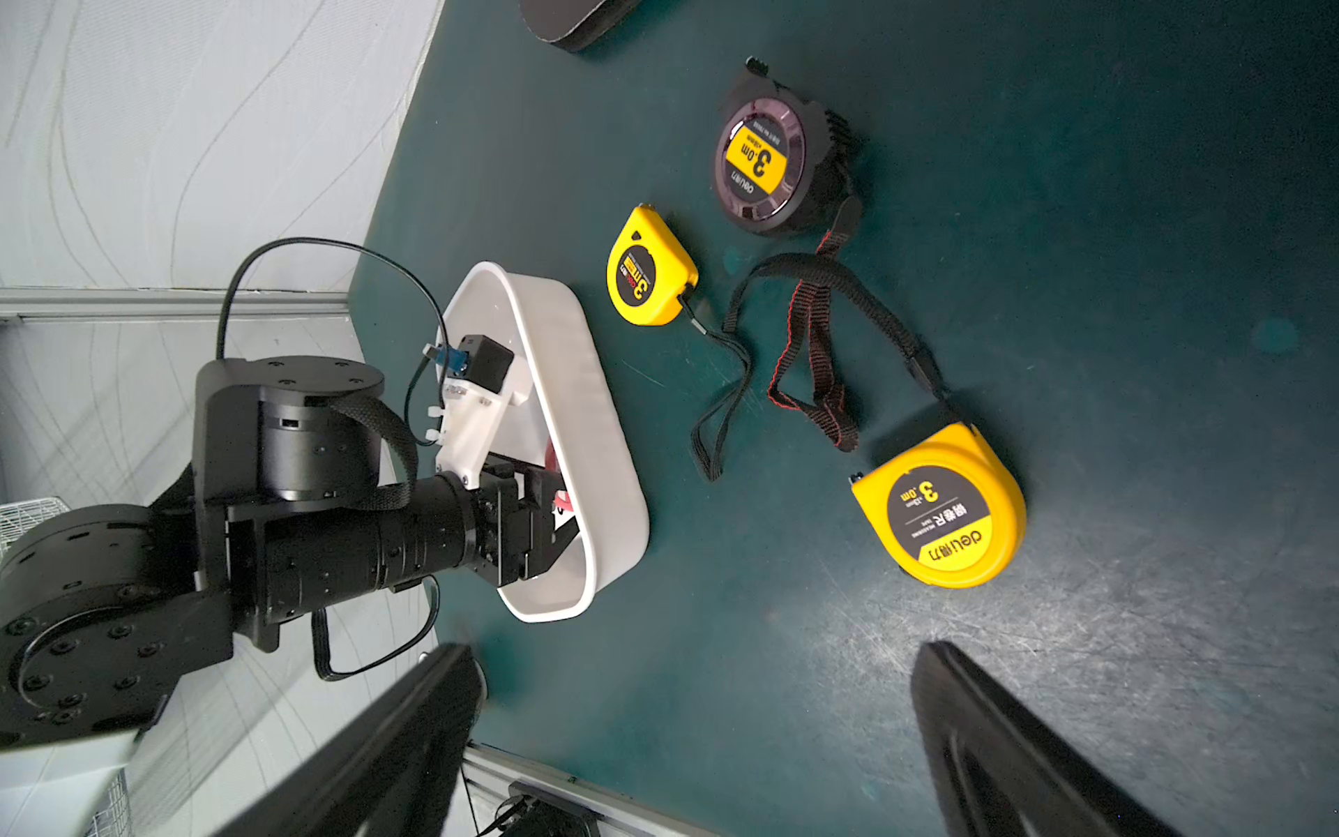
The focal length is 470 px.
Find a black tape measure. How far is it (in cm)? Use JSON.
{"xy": [783, 146], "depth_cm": 20.4}
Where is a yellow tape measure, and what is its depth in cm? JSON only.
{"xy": [941, 501], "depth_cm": 18.8}
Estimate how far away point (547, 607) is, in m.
0.366
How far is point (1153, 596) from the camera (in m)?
0.168
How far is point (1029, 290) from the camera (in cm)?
18.2
